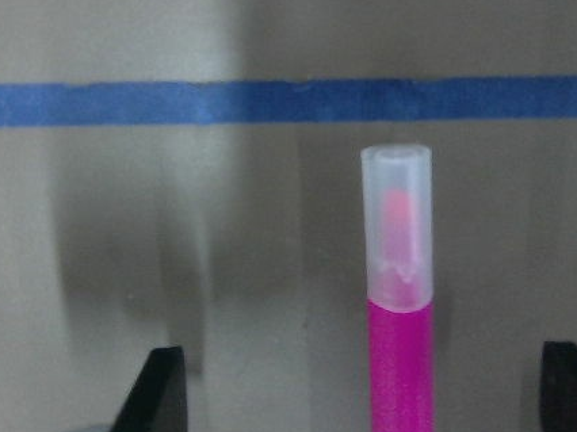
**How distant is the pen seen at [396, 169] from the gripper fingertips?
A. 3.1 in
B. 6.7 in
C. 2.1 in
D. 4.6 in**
C.

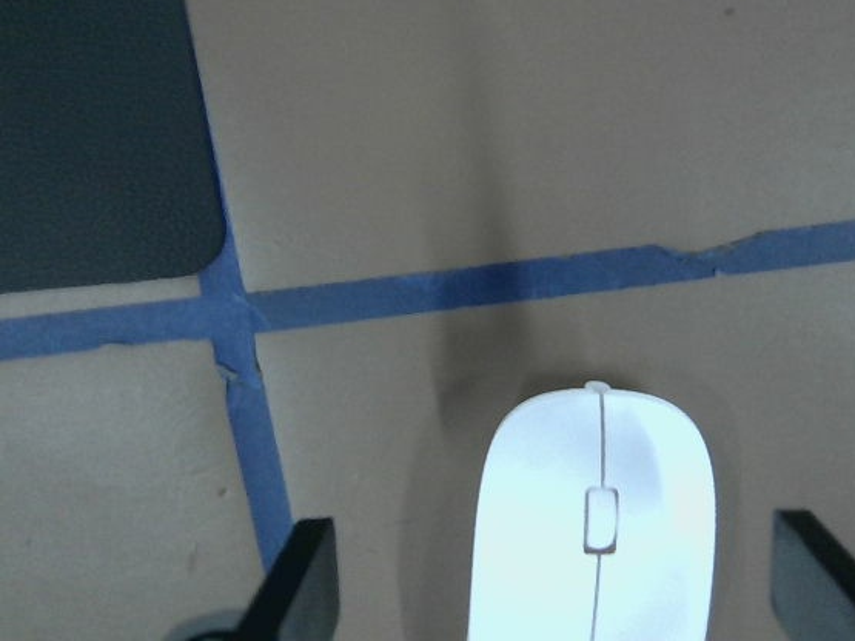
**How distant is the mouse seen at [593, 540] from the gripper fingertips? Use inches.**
0.5 in

